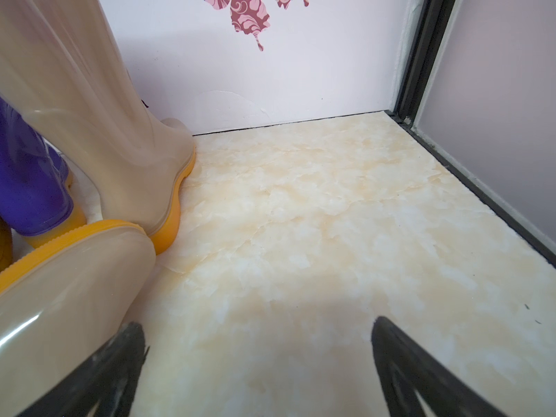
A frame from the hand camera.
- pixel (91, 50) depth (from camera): 0.190 metres.
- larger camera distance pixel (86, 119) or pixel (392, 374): Pixel (86, 119).
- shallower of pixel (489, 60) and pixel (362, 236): Pixel (362, 236).
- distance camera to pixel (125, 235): 0.162 metres.
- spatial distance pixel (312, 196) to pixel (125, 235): 0.207 metres.
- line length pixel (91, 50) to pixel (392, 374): 0.296 metres.
